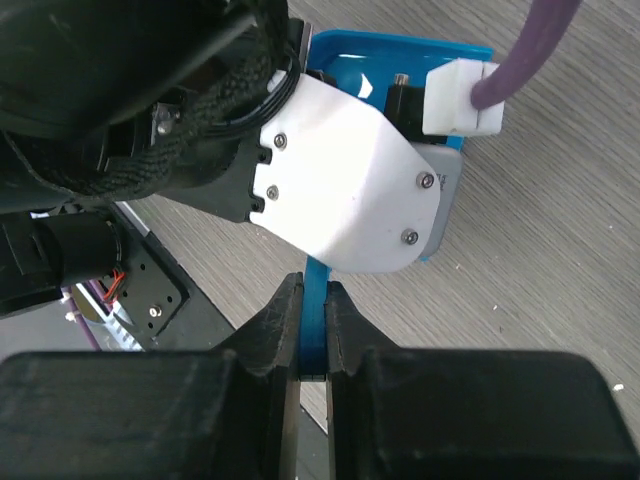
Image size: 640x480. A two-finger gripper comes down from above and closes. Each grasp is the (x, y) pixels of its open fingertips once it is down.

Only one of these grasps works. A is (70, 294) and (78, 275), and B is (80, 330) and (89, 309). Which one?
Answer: B

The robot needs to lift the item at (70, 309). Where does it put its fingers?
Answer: [[78, 328], [89, 309]]

